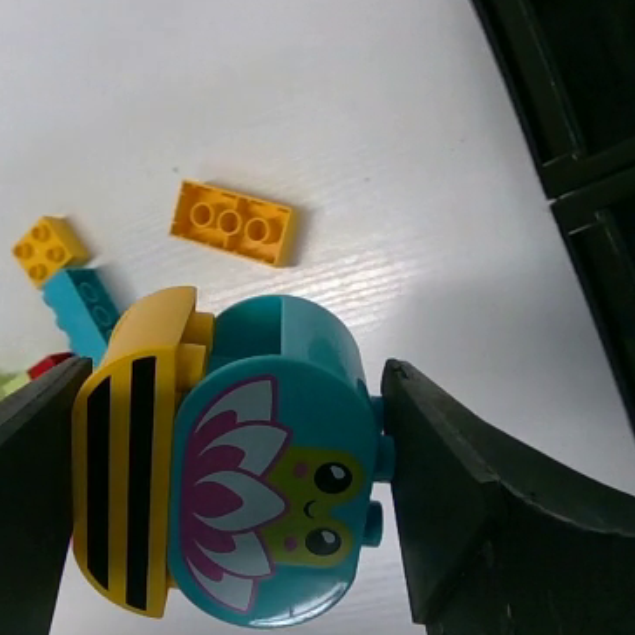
> how wide the yellow brick @ (51,245) is (millimetres)? Number only.
36
> At what distance from the camera does the yellow brick @ (51,245) appear (millimetres)? Number only.
398
